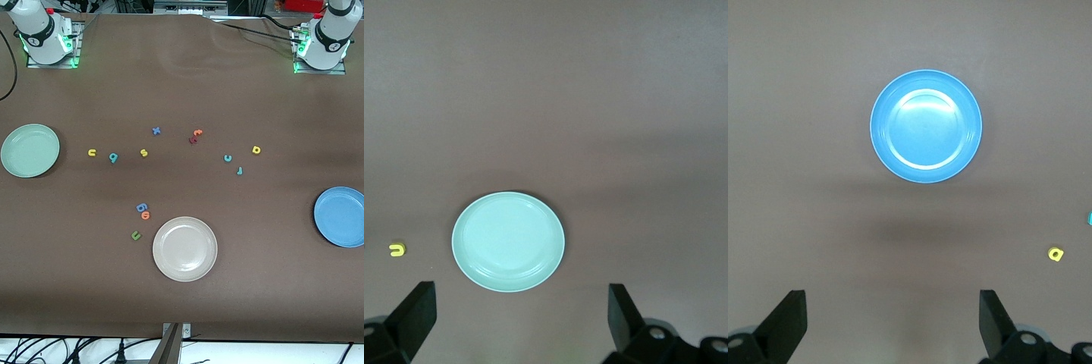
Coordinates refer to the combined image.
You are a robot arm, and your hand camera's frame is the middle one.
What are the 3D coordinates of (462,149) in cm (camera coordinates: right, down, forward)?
(-13.9, -5.4, 48.7)

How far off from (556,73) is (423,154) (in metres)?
0.25

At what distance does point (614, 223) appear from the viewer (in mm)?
545

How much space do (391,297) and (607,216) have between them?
444mm

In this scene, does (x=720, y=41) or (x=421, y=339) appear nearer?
(x=421, y=339)

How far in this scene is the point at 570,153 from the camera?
501 millimetres

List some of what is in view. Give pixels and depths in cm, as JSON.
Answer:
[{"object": "green plate", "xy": [508, 240], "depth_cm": 53.6}]

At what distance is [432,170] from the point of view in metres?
0.49

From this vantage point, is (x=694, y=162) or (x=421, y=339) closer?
(x=421, y=339)

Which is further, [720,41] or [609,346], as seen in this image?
[609,346]

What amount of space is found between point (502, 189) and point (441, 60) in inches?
8.87

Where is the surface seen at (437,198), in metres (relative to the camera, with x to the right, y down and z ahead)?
(-0.190, 0.030, 0.509)

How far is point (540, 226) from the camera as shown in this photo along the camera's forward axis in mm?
530

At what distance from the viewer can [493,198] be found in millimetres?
505

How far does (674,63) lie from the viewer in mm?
471

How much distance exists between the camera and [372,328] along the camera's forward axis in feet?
0.35

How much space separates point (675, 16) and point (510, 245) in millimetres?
466

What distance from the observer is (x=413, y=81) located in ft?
1.48
